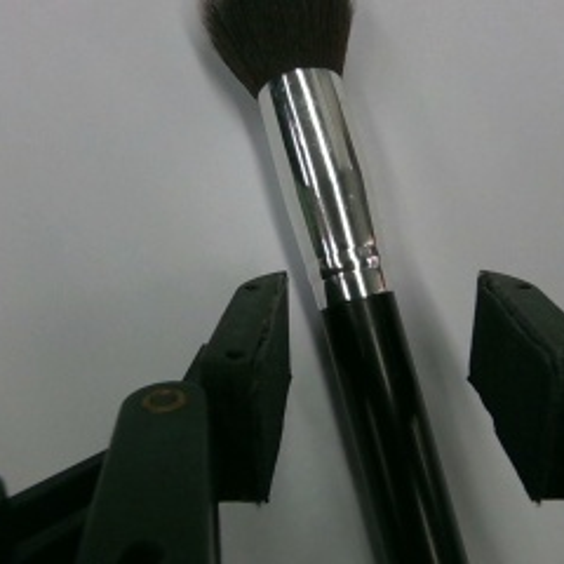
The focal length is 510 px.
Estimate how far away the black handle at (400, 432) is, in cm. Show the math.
Physical span: about 1.4 cm
Endpoints: (355, 445), (429, 425)
Span in pixels = sqrt((429 - 355)^2 + (445 - 425)^2) = 77 px
Depth = focal length * physical span / span in pixels = 510 * 1.4 / 77 = 9.3 cm
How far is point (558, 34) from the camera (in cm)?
14.6
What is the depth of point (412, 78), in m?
0.136
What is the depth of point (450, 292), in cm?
12.5
